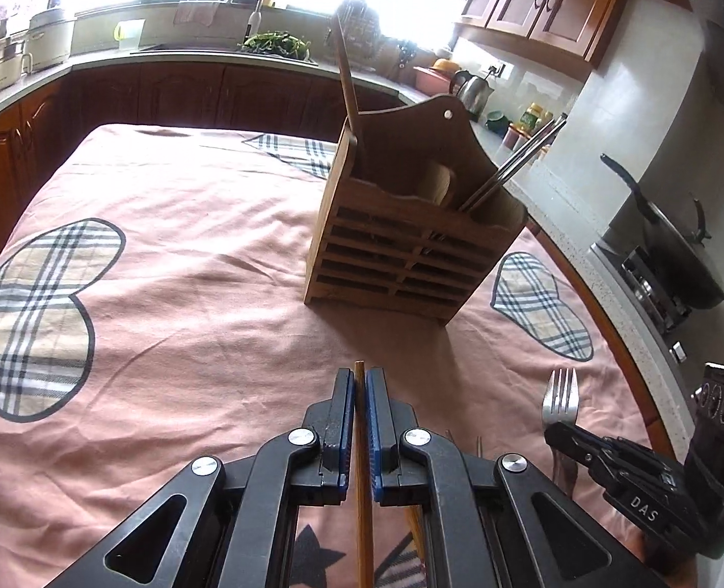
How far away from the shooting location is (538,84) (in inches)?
41.00

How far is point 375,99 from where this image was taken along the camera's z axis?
3.679ft

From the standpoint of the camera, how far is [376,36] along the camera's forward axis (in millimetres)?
1186

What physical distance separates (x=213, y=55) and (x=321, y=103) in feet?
1.596

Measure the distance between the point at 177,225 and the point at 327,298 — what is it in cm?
16.4

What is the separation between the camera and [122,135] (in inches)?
13.33

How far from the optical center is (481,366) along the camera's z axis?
0.903ft

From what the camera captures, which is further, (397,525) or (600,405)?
(600,405)

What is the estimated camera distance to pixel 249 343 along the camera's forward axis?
8.28 inches

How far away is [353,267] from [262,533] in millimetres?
205

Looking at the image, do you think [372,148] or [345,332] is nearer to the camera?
[372,148]

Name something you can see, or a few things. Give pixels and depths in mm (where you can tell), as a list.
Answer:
- wooden chopstick [364,497]
- pan [677,252]
- fork [560,396]: 179 mm
- wooden slatted utensil holder [412,247]: 226 mm

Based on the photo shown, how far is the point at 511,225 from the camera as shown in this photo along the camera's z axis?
22.3 cm

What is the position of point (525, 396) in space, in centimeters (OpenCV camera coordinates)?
(16.0, 9.9, 26.7)

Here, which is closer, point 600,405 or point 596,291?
point 600,405

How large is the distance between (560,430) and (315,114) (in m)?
1.313

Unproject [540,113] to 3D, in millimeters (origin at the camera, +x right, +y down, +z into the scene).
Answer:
(770, -775, 1026)

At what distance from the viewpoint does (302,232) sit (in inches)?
12.53
